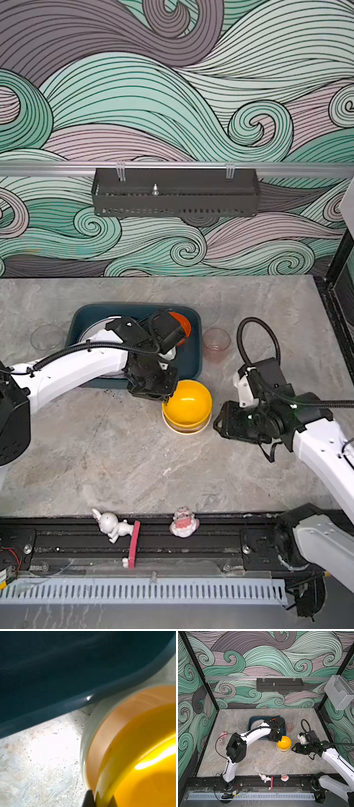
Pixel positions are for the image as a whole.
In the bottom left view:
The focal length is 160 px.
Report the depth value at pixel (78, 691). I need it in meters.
~0.086 meters
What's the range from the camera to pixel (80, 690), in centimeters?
~8.6 centimeters
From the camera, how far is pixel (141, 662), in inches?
~3.5 inches
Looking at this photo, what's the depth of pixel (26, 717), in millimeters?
~82 millimeters
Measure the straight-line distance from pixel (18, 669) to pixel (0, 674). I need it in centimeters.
~1.4 centimeters
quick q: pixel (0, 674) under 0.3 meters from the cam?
yes
